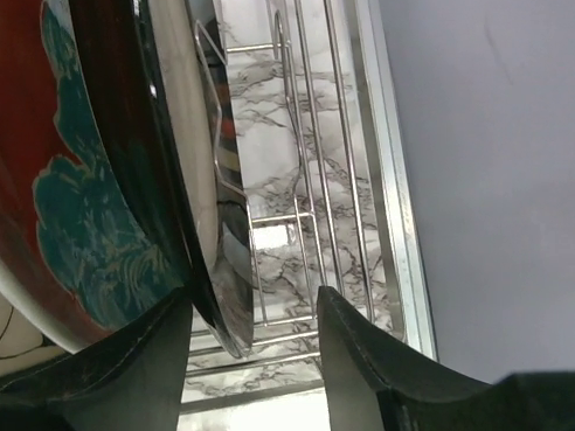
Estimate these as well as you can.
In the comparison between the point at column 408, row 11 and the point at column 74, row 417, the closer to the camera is the point at column 74, row 417.
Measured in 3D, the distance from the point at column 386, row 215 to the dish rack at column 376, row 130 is 6.0 centimeters.
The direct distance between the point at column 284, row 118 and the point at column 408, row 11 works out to 11.0 centimeters.
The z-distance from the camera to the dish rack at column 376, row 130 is 32.3 centimeters.
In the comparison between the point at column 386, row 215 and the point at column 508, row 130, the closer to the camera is the point at column 508, row 130.
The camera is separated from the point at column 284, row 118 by 31.5 centimeters.
